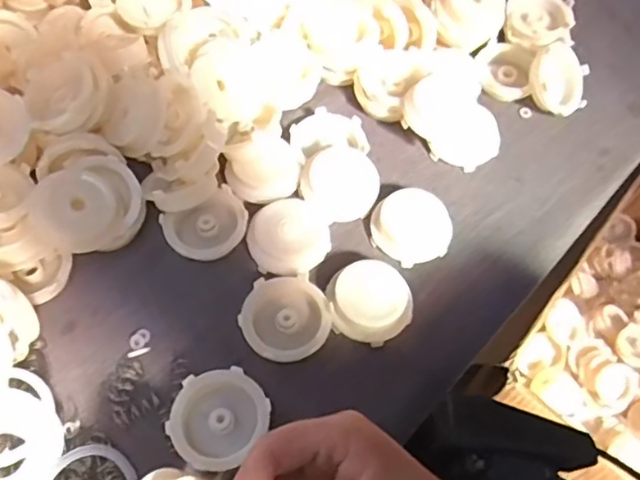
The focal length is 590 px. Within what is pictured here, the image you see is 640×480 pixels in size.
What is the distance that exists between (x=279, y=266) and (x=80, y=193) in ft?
0.43

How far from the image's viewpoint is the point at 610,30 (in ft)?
1.71

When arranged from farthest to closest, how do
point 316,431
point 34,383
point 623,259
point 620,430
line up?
point 623,259
point 620,430
point 34,383
point 316,431

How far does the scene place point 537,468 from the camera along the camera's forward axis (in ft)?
0.90

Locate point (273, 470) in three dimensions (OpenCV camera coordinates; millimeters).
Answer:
(-20, 99, 255)

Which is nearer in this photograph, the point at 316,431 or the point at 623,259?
the point at 316,431

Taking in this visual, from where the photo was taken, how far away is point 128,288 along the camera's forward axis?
1.267ft

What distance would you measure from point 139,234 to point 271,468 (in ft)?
0.66

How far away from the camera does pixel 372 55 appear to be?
0.46m

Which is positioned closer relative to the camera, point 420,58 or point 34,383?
point 34,383

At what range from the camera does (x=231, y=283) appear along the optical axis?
1.271 feet

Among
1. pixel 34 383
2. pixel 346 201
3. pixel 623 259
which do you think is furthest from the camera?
pixel 623 259

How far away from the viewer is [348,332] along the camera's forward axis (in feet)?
1.21

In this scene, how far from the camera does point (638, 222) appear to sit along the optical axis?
103.8 centimetres

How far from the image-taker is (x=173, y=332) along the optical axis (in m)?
0.37

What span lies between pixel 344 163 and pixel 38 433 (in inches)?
9.82

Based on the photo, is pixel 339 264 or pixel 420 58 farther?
pixel 420 58

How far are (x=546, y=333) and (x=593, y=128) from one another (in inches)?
16.42

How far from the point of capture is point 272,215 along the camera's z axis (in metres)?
0.39

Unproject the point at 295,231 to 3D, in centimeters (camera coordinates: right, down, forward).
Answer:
(-1.6, -0.6, 38.9)

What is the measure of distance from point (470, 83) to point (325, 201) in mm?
153

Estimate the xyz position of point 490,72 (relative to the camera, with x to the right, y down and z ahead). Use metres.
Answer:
(0.138, -0.135, 0.478)

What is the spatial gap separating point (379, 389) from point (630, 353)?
1.843 feet
